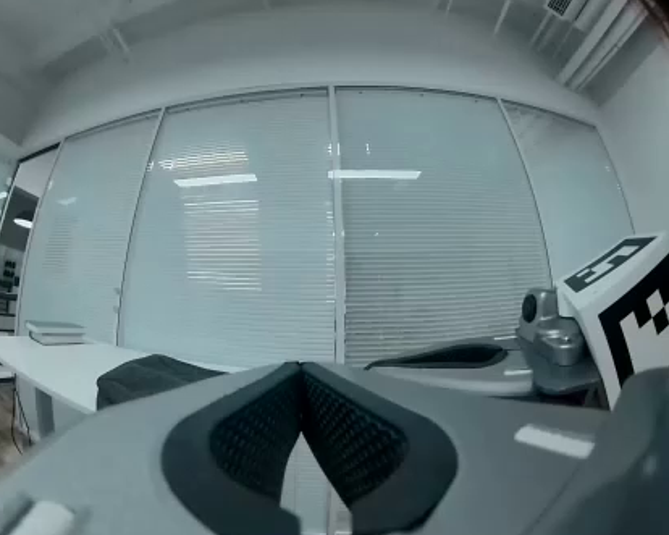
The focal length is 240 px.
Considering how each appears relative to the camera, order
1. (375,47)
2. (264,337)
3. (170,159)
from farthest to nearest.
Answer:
(375,47)
(170,159)
(264,337)

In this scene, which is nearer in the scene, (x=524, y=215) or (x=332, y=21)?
(x=524, y=215)

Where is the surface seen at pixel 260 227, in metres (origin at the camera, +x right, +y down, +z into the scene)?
(-0.341, -0.188, 1.084)

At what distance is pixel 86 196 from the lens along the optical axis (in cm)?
105.9

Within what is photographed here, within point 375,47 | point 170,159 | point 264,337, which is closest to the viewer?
point 264,337

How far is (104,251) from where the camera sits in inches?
39.50

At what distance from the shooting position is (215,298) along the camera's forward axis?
1.016m

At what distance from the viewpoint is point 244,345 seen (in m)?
0.991

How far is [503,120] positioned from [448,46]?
2.536 ft

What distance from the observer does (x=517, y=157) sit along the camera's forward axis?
4.010 ft

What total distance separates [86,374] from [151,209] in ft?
2.966

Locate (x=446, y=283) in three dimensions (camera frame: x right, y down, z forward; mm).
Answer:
(502, 76, 1066)

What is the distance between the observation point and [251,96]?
4.014 ft

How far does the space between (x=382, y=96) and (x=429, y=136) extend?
0.381m

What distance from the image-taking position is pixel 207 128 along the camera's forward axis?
117.4cm

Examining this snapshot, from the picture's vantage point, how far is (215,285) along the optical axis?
102.6cm

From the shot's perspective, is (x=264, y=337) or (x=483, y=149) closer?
(x=264, y=337)

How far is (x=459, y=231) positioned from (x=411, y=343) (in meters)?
0.564

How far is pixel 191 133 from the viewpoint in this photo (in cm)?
116.5

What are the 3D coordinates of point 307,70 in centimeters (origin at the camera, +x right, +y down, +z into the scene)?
(-13.4, -125.4, 126.1)

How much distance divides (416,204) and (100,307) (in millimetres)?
1717

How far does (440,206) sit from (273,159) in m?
0.868

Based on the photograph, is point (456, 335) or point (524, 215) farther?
point (524, 215)
